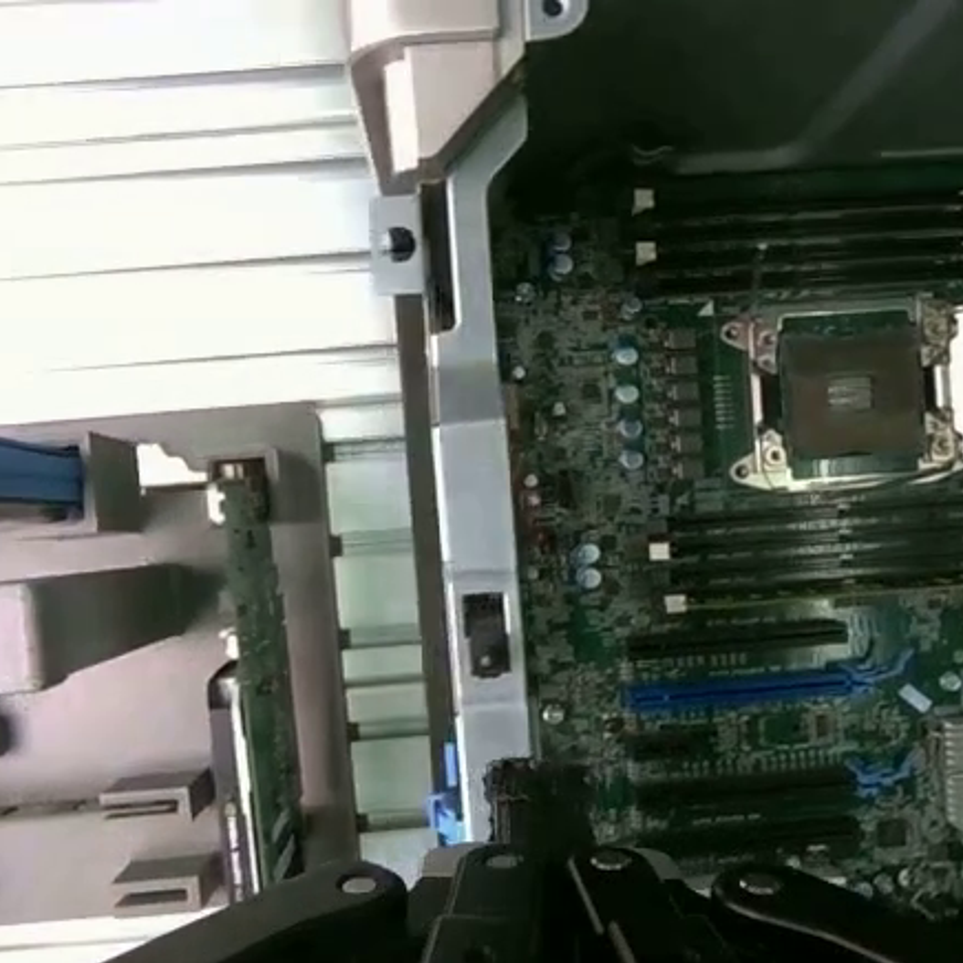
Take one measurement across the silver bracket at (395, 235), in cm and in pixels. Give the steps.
True size ≈ 2.4 cm
Endpoints: (393, 198), (400, 295)
Apparent size = √((400 - 393)² + (295 - 198)²) = 97 px
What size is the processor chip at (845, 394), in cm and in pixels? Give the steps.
True size ≈ 5.8 cm
Endpoints: (783, 395), (924, 393)
Apparent size = √((924 - 783)² + (395 - 393)²) = 141 px
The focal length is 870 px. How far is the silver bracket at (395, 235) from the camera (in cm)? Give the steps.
Depth = focal length · true size / apparent size = 870 · 2.4 / 97 = 21.5 cm
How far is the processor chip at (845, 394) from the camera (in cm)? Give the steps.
Depth = focal length · true size / apparent size = 870 · 5.8 / 141 = 35.8 cm
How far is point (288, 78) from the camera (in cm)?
36.0
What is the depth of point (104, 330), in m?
0.363
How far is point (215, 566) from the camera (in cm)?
36.2
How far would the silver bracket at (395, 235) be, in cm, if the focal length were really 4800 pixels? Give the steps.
Depth = focal length · true size / apparent size = 4800 · 2.4 / 97 = 118.8 cm
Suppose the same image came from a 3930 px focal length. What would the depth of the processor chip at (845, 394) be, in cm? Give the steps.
Depth = focal length · true size / apparent size = 3930 · 5.8 / 141 = 161.7 cm
